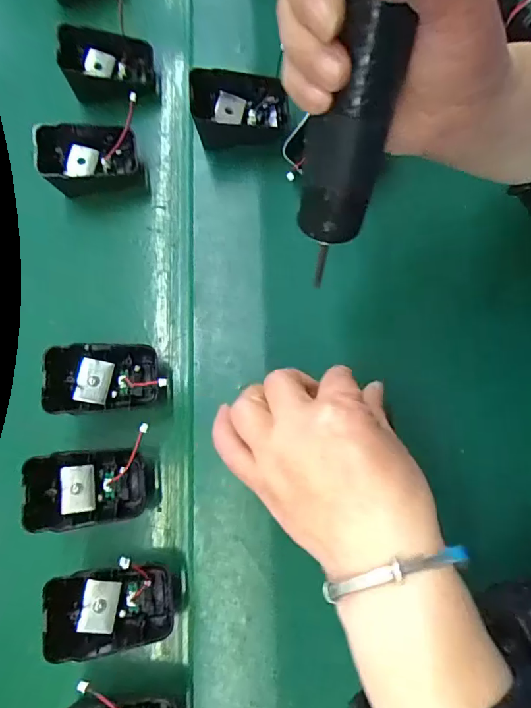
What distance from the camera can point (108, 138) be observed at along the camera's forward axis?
1.111 ft

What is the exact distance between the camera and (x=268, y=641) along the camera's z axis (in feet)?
0.896

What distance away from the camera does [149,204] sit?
35.1cm

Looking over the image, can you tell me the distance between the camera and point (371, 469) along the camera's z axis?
0.636ft

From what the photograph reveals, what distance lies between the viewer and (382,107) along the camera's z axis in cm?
17.9

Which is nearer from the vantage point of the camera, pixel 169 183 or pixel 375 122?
pixel 375 122

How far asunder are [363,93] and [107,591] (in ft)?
0.955

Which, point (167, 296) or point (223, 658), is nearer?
point (223, 658)

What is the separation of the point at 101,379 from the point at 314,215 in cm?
17.6

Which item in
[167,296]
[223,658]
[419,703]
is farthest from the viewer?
[167,296]

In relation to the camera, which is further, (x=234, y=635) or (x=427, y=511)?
(x=234, y=635)

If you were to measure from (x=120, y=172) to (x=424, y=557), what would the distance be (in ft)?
1.057

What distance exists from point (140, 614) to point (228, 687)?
6.6 centimetres

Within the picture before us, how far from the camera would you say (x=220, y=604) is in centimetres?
27.8

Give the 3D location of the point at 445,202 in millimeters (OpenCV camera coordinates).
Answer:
(116, -98, 297)

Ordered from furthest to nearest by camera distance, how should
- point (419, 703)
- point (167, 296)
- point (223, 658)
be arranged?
1. point (167, 296)
2. point (223, 658)
3. point (419, 703)

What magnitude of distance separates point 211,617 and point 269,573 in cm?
4.3

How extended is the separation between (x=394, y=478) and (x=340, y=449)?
0.025 m

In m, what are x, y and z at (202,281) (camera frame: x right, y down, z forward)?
(-0.044, -0.051, 0.323)

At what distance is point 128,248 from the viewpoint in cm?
35.4

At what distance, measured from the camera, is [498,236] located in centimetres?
30.6

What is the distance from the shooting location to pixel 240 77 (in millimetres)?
327

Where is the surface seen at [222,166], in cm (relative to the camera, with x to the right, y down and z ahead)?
(-3.2, -13.8, 34.0)
